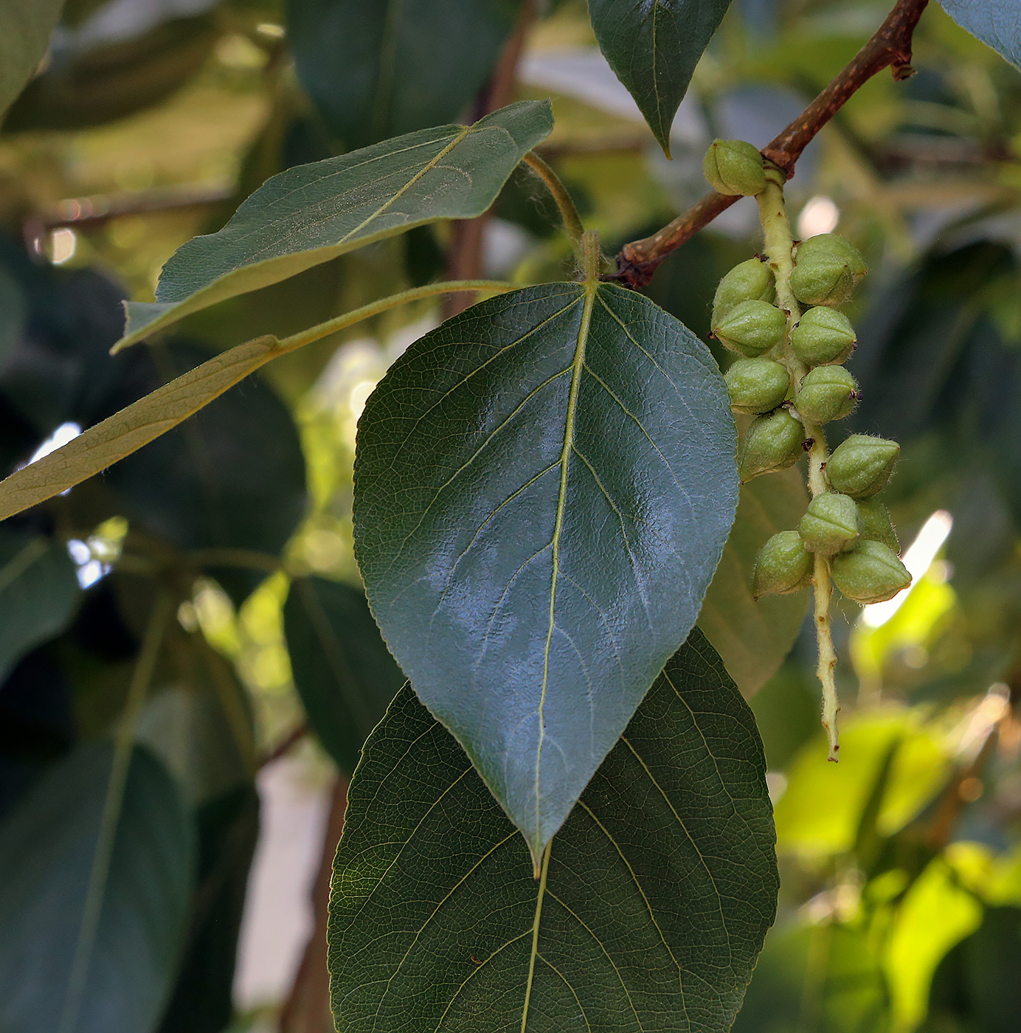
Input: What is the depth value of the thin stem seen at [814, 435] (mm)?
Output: approx. 202 mm
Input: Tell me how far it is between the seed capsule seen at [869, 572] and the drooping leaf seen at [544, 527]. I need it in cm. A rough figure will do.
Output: approx. 4 cm
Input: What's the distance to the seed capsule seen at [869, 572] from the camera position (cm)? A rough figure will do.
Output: approx. 19 cm
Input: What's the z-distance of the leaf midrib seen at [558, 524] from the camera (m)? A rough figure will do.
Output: approx. 0.20 m
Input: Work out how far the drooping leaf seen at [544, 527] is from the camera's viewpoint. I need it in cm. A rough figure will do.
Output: approx. 20 cm
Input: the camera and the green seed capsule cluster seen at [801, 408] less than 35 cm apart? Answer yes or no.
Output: yes
